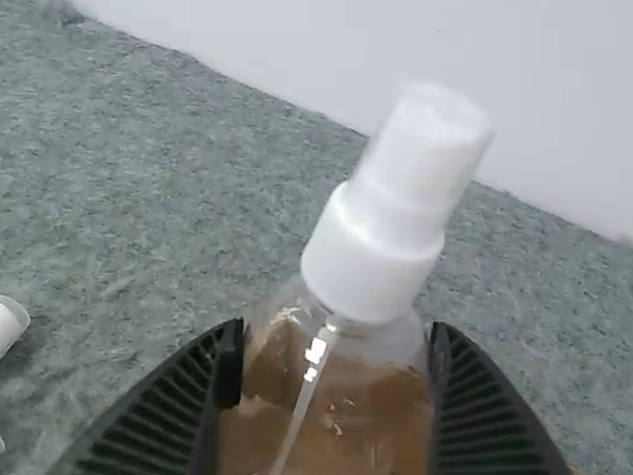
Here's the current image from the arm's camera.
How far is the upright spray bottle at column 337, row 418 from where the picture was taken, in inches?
4.7 in.
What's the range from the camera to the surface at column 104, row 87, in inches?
Looks like 14.2 in.
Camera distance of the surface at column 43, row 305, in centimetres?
Depth: 23.4 cm.
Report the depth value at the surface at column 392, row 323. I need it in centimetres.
About 10.8 cm.
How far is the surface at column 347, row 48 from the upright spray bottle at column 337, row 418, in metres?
About 0.290 m, straight-line.
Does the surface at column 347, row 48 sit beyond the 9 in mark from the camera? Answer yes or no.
Yes
